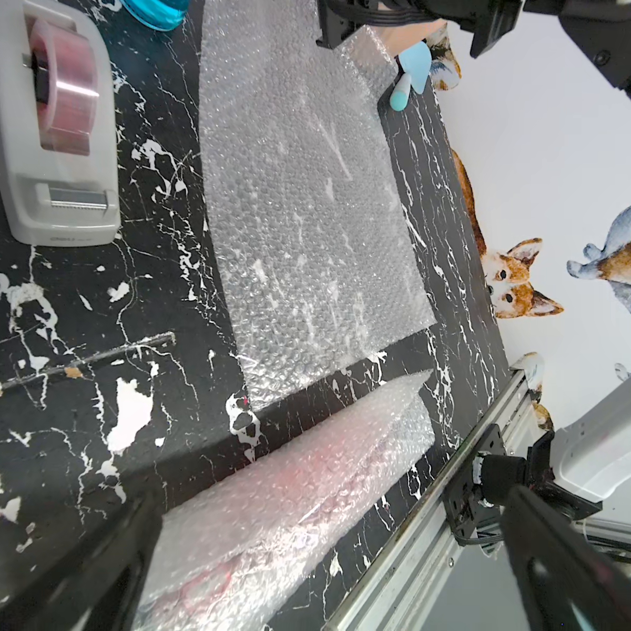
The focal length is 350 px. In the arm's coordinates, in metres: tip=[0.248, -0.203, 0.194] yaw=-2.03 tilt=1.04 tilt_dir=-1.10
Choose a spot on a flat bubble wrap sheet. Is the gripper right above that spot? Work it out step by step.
Flat bubble wrap sheet: pixel (305, 207)
Spot straight below the gripper: (124, 460)
Gap right in the image ≈ 0.135 m
Gap up in the image ≈ 0.221 m
Image right, in the arm's axes = (cos(yaw), sin(yaw)) = (cos(-2.03), sin(-2.03)) = (-0.443, -0.896)
Image up, in the arm's axes = (-sin(yaw), cos(yaw)) = (0.896, -0.443)
Move = gap right · image right + gap up · image up = 0.135 · (-0.443, -0.896) + 0.221 · (0.896, -0.443) = (0.138, -0.219) m
Target = tip + move = (0.248, -0.203) + (0.138, -0.219) = (0.386, -0.422) m
Length of the move = √(0.138² + (-0.219)²) = 0.259 m
Lined up (within 0.02 m)? 0.259 ≥ 0.02, so no
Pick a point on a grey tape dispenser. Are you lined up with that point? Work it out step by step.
Grey tape dispenser: pixel (49, 126)
Spot straight below the gripper: (124, 460)
Gap right in the image ≈ -0.072 m
Gap up in the image ≈ 0.159 m
Image right, in the arm's axes = (cos(yaw), sin(yaw)) = (cos(-2.03), sin(-2.03)) = (-0.443, -0.896)
Image up, in the arm's axes = (-sin(yaw), cos(yaw)) = (0.896, -0.443)
Move = gap right · image right + gap up · image up = -0.072 · (-0.443, -0.896) + 0.159 · (0.896, -0.443) = (0.174, -0.006) m
Target = tip + move = (0.248, -0.203) + (0.174, -0.006) = (0.422, -0.209) m
Length of the move = √(0.174² + (-0.006)²) = 0.174 m
Lined up (within 0.02 m)? 0.174 ≥ 0.02, so no
